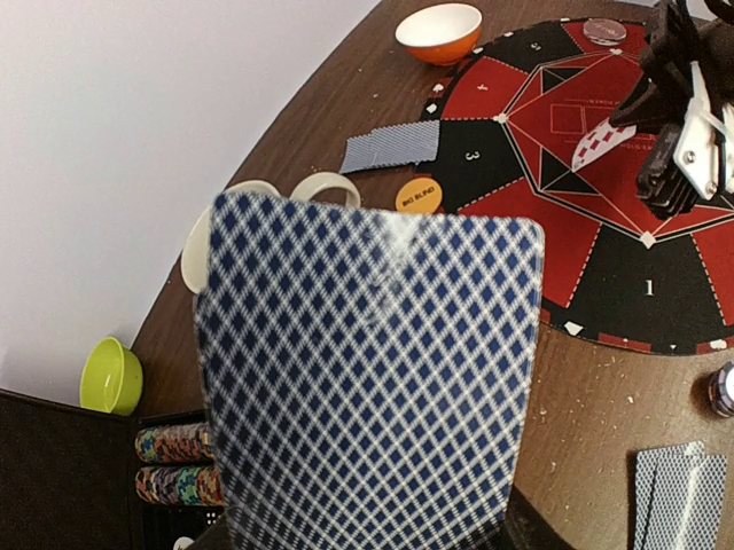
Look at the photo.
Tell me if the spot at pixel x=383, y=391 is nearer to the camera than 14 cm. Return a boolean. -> True
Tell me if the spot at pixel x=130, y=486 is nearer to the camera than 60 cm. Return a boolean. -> True
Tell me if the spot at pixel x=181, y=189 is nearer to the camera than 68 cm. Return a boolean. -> True
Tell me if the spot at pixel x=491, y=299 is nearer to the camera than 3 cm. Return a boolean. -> False
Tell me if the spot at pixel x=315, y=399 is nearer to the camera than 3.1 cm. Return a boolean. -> False
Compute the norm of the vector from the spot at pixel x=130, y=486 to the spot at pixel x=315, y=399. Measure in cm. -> 41.1 cm or so.
